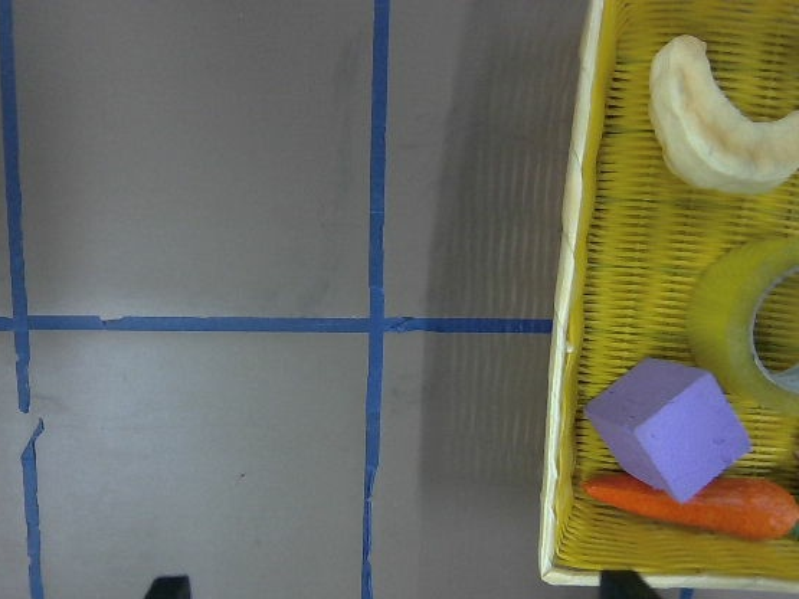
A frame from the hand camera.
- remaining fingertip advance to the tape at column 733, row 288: 26 cm
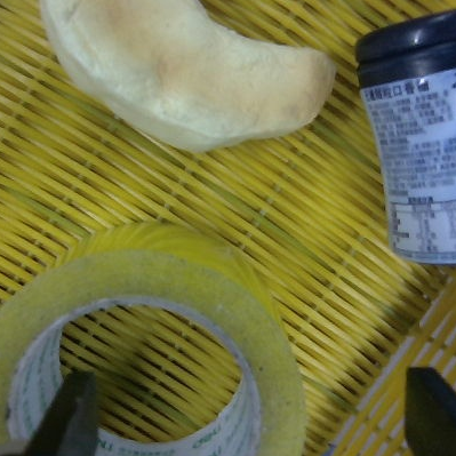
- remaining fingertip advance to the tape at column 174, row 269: 1 cm
